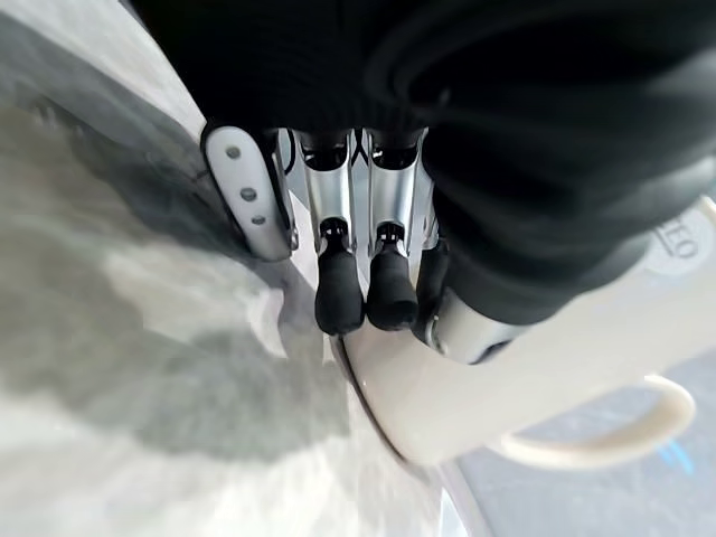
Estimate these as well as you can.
* **foreground pick, point (299, 407) vs point (220, 393):** point (220, 393)
* **camera depth of point (414, 430):** 16.0 centimeters
* **range to point (618, 328):** 12.0 centimeters
* **distance from camera to point (53, 180):** 7.4 centimeters
* **camera range to point (672, 242):** 10.7 centimeters
